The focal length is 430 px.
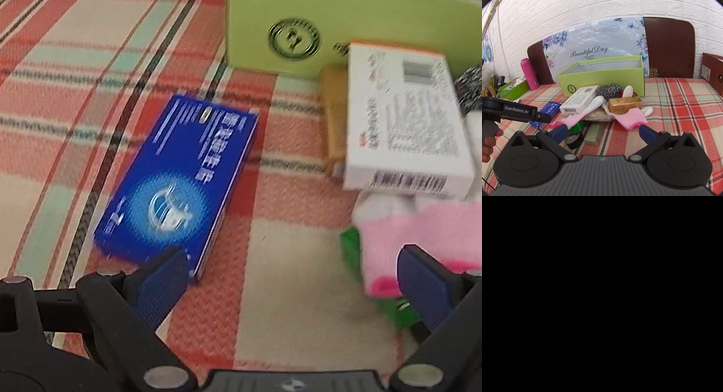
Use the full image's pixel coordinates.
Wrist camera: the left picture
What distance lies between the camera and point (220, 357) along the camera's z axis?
0.191 m

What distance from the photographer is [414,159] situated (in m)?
0.193

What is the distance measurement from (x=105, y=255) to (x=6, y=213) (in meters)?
0.070

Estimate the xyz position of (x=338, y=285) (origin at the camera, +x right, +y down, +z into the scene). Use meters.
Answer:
(0.048, 0.046, 0.213)

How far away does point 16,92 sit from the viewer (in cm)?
28.1

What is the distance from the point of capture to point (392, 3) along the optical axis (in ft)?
0.765

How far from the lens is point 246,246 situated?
8.85 inches

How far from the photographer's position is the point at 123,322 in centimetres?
8.2

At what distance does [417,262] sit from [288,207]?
123 mm

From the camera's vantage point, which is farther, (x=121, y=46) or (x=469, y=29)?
(x=121, y=46)

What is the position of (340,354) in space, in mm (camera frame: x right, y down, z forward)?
(45, 76, 191)

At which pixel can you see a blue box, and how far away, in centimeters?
(176, 180), 22.5 centimeters

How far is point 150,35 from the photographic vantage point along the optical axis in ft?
1.058

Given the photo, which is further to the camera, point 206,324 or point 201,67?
point 201,67

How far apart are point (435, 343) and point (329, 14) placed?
23.1 cm

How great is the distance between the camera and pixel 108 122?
0.268 meters

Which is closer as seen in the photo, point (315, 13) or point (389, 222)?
point (389, 222)

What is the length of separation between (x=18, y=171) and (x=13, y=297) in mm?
179
